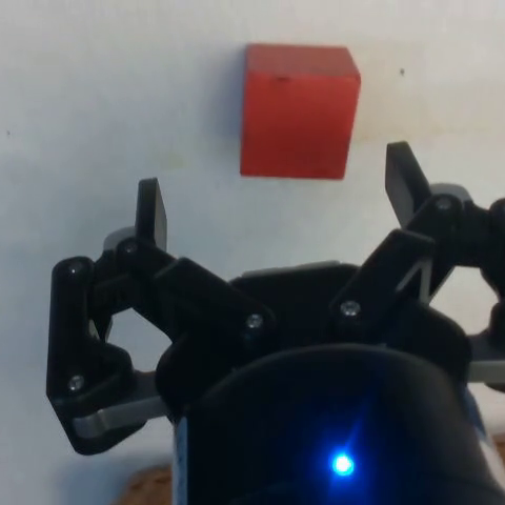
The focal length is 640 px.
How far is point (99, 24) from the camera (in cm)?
31.5
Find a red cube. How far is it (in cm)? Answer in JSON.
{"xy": [302, 88], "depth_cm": 27.4}
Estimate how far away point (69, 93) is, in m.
0.334
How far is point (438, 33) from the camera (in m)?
0.307
